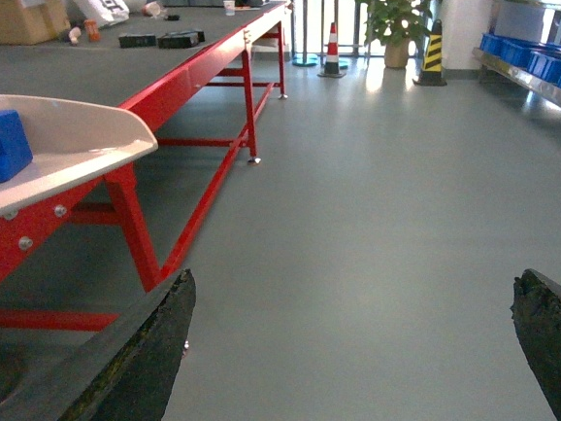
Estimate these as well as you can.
The sideways correction needed to align the end effector with the tray at (85, 135) is 20.7 cm left.
For the fingertips to be even with the tray at (85, 135), the arm must advance 22.5 cm.
